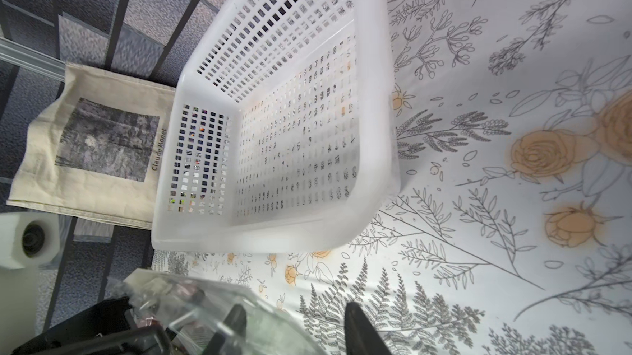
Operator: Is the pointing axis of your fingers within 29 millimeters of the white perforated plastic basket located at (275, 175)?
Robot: no
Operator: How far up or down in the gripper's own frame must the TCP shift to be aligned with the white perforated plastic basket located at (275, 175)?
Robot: 0.050 meters down
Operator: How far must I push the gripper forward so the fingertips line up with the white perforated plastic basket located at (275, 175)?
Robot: 0.225 meters
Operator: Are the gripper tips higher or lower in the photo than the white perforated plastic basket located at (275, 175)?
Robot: lower
